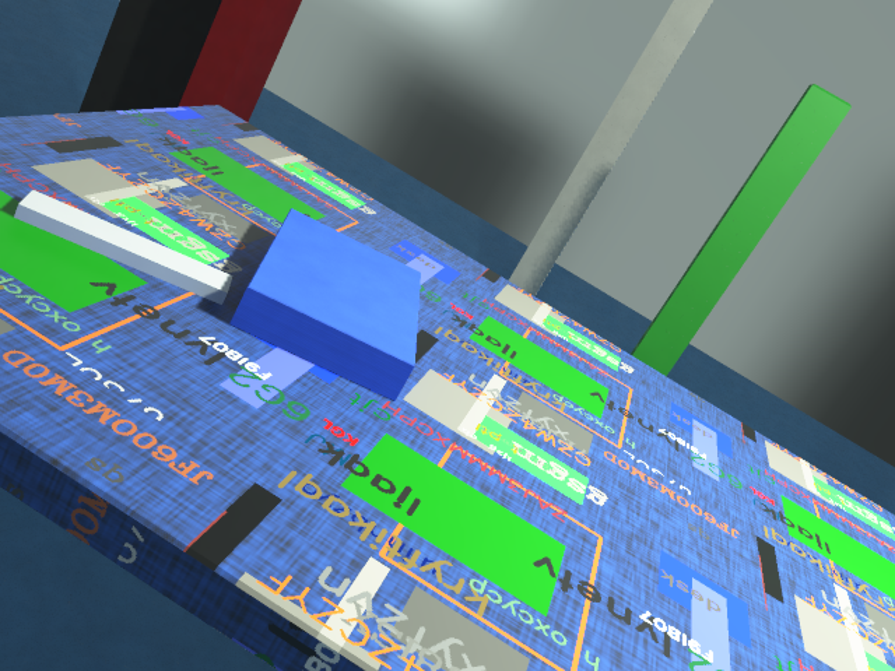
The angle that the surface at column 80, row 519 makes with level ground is 90 deg.
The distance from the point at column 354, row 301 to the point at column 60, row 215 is 20 cm.
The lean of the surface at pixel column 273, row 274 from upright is 90 deg.
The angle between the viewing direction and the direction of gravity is 70 deg.
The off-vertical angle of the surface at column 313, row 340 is 0 deg.
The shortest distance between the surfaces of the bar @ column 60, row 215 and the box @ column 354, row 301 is 1 cm.
